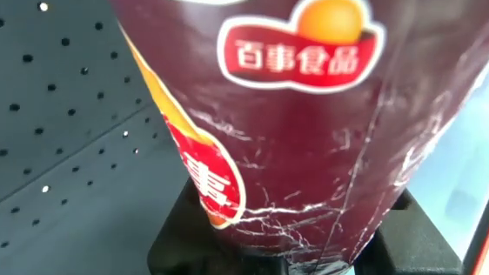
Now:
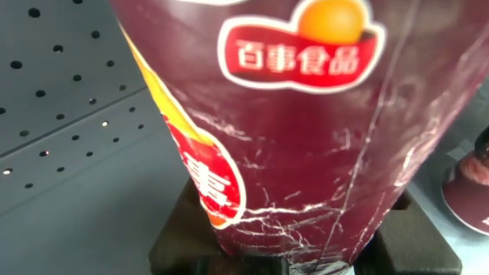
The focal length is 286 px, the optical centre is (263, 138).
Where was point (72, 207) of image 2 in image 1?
[79, 236]
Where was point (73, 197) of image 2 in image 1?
[79, 226]
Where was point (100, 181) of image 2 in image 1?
[103, 208]
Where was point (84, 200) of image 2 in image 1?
[90, 228]
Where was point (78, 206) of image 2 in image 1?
[85, 235]
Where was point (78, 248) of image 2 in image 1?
[90, 274]
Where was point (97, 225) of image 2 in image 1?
[105, 250]
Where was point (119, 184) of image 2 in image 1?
[122, 208]
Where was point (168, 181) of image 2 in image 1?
[168, 199]
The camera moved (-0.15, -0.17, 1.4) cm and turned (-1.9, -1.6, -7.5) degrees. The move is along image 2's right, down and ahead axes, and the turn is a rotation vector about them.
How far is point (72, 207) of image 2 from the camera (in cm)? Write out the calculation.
Match in image 1: (79, 236)
Lens distortion: small
Without the rotation = (79, 236) rotated by (1.9, 1.6, 7.5) degrees = (81, 200)
Disparity in x = 81 - 72 = 9 px, too small to triangulate
Depth ~ 21.8 cm
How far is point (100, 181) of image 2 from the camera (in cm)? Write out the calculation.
Match in image 1: (103, 208)
Lens distortion: small
Without the rotation = (103, 208) rotated by (1.9, 1.6, 7.5) degrees = (107, 177)
Disparity in x = 107 - 100 = 7 px, too small to triangulate
Depth ~ 23.2 cm
